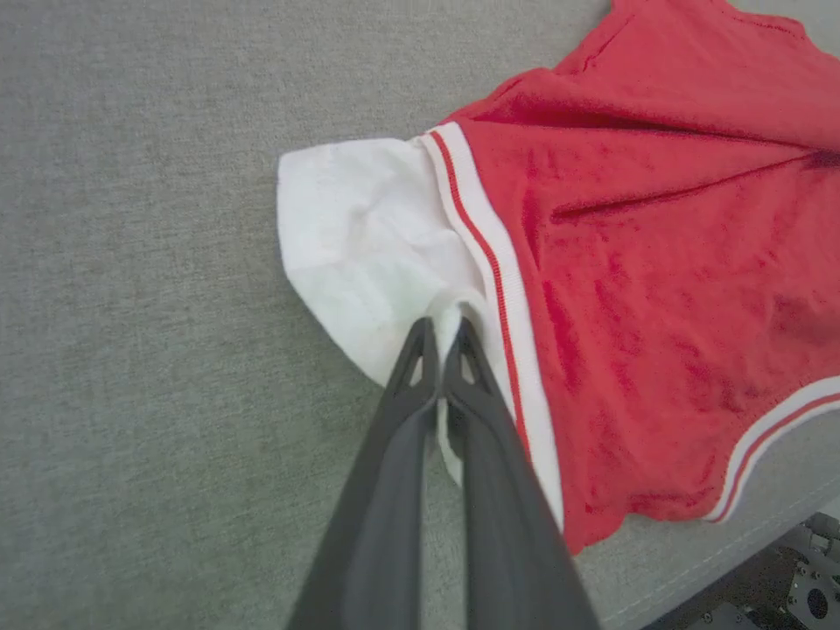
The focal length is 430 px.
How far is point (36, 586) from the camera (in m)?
0.10
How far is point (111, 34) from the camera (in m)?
0.16
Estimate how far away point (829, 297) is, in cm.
19.7
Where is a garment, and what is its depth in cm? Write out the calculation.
Pixel: (666, 213)
Endpoints: (531, 71), (776, 439)
Size in the image = sqrt((776 - 531)^2 + (439 - 71)^2) = 442 px
Real size ≈ 19.4 cm
Depth = focal length * real size / size in the image = 430 * 19.4 / 442 = 18.9 cm
